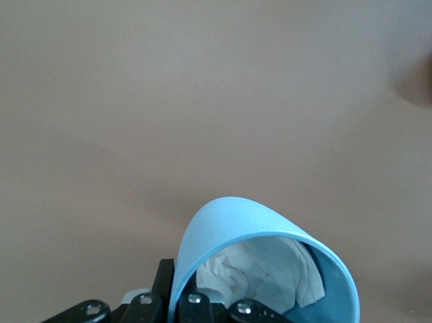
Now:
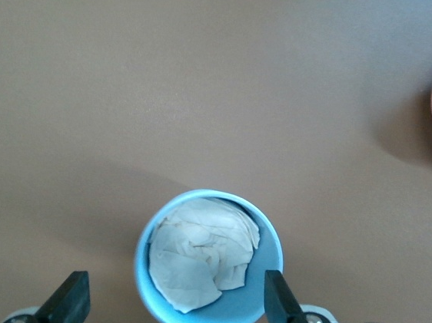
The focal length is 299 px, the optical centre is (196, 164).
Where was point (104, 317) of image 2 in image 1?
hidden
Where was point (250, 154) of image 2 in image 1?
[304, 103]
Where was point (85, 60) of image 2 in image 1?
[193, 43]
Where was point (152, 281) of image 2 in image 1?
moved
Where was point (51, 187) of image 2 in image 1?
[173, 128]
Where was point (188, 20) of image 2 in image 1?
[262, 10]
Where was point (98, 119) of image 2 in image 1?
[202, 82]
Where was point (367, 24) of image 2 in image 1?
[394, 3]
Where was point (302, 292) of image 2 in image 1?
[338, 195]
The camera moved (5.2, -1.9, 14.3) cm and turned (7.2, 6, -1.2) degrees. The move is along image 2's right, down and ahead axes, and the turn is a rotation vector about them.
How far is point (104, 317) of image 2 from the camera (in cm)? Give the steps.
Match in image 1: hidden, so can't triangulate
Depth ≈ 25.6 cm
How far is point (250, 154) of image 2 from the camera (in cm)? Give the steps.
Match in image 1: (304, 103)
Lens distortion: small
Without the rotation = (304, 103) rotated by (-7.2, -6, 1.2) degrees = (269, 144)
Shift in x = 269 - 250 = 19 px
Pixels from centre = 269 - 196 = 73 px
Depth = (focal length * move right - pixels from centre * move ahead) / shift = (299 * 5.2 - 73 * 14.3) / 19 = (1554.8 - 1043.9) / 19 = 510.9 / 19 = 26.9 cm
